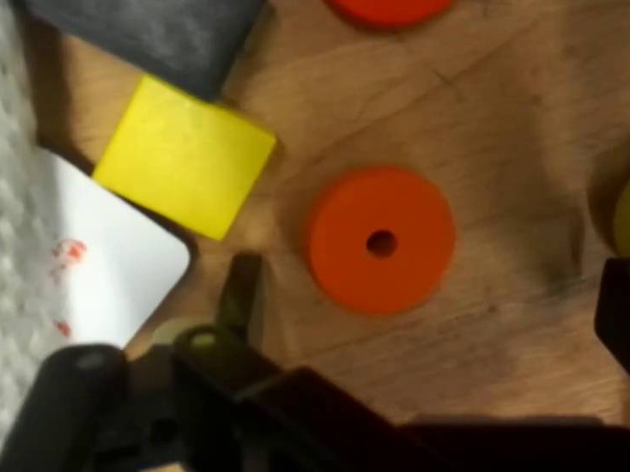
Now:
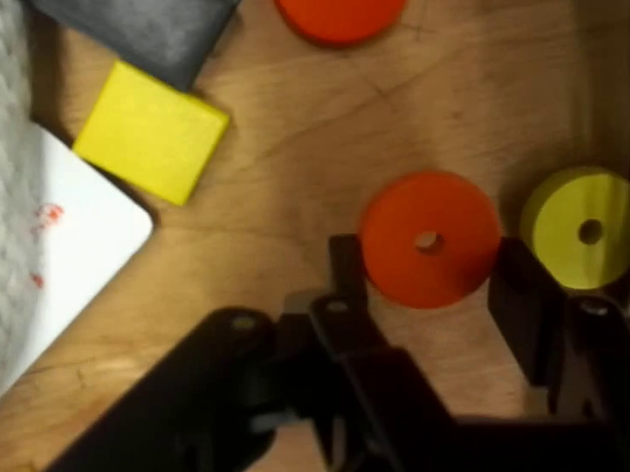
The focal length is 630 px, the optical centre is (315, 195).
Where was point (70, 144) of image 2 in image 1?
[89, 171]
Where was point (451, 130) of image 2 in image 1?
[528, 119]
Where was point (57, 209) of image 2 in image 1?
[78, 246]
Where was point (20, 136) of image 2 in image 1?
[26, 168]
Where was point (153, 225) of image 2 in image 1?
[190, 255]
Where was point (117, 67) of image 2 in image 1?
[133, 76]
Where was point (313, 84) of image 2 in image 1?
[364, 77]
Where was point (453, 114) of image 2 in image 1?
[530, 99]
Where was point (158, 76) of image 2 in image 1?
[180, 86]
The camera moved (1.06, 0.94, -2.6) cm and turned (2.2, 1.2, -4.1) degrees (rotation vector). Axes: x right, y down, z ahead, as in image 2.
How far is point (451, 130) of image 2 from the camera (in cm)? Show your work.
Match in image 1: (528, 119)
Lens distortion: small
Corrected for the turn = (528, 119) rotated by (-2.2, -1.2, 4.1) degrees = (517, 159)
Parallax in x = 517 - 451 = 66 px
Pixels from centre = 517 - 315 = 202 px
Depth = (focal length · move right - pixels from centre · move ahead) / parallax = (630 · 1.06 - 202 · (-2.6)) / 66 = (667.8 - (-525.2)) / 66 = 1193 / 66 = 18.1 cm
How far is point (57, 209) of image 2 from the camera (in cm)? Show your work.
Match in image 1: (78, 246)
Lens distortion: small
Corrected for the turn = (78, 246) rotated by (-2.2, -1.2, 4.1) degrees = (58, 253)
Parallax in y = 253 - 209 = 44 px
Pixels from centre = 253 - 195 = 58 px
Depth = (focal length · move down - pixels from centre · move ahead) / parallax = (630 · 0.94 - 58 · (-2.6)) / 44 = (592.2 - (-150.8)) / 44 = 743 / 44 = 16.9 cm
